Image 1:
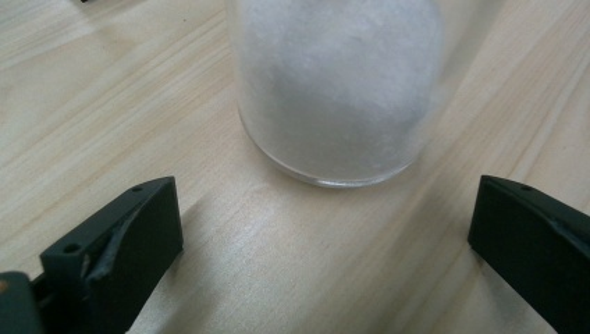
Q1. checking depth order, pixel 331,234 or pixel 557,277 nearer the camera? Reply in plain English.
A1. Pixel 557,277 is the nearer one.

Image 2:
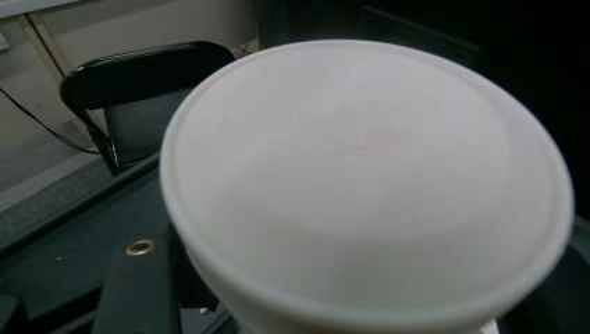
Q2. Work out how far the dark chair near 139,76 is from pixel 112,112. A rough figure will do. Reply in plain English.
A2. Close to 9 in.

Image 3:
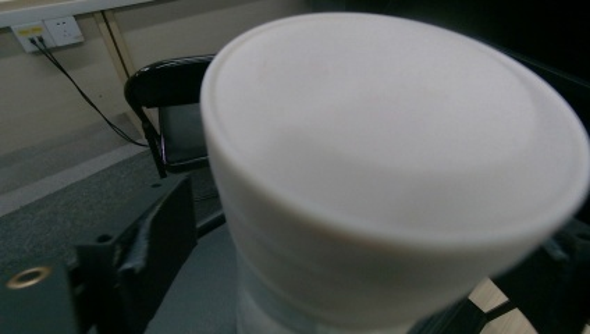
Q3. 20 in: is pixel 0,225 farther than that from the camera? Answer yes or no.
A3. yes

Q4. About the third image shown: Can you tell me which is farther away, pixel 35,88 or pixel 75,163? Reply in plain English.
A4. pixel 75,163

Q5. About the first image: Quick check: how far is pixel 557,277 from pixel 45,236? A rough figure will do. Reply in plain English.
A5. About 6 in apart.

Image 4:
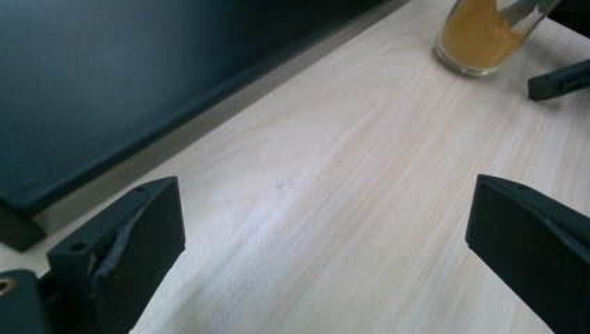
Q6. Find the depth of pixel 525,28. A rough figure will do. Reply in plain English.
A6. It's about 10 in away.

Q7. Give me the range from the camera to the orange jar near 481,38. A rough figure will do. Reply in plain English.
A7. Roughly 10 in.

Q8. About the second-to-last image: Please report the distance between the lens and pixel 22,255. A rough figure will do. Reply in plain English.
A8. Around 42 in.

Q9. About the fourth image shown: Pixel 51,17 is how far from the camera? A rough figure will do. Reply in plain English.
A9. That's 8 in.

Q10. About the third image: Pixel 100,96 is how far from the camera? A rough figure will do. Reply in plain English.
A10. Looks like 48 in.

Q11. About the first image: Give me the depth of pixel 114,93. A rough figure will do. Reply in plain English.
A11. Looks like 6 in.

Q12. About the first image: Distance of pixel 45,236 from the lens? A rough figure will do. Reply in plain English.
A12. Somewhere near 4 in.

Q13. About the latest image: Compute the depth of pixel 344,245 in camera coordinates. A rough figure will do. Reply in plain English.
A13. 6 in.

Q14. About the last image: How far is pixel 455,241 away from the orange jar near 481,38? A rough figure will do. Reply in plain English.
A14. I get 7 in.

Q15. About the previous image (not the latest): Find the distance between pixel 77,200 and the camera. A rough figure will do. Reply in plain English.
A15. Close to 48 in.

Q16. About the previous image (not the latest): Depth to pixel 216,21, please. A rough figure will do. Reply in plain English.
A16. Its depth is about 52 in.

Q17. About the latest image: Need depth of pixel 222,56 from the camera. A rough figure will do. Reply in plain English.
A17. Approximately 9 in.

